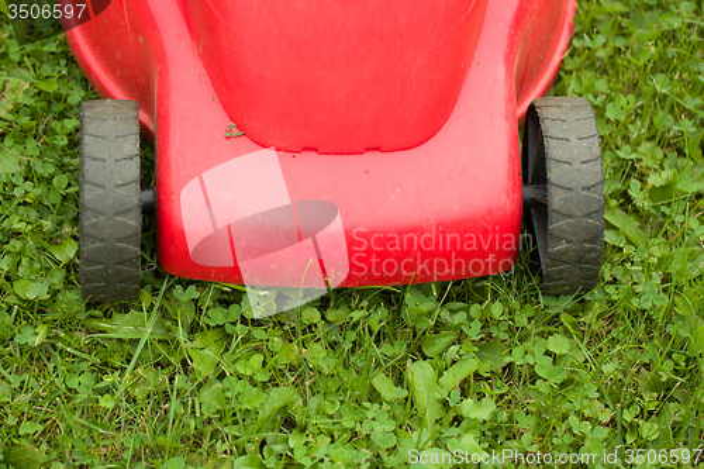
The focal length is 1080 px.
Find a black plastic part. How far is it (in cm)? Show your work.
Position in the image: (110, 200)
Opposite edges: (109, 100), (110, 300)
Span in pixels = √((110 − 109)² + (300 − 100)²) = 200 px
Physical span ≈ 14.5 cm
Distance from the camera = focal length × physical span ÷ span in pixels = 1080 × 14.5 ÷ 200 = 78.3 cm
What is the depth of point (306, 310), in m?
0.853
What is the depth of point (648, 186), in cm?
95.4
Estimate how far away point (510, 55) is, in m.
0.846
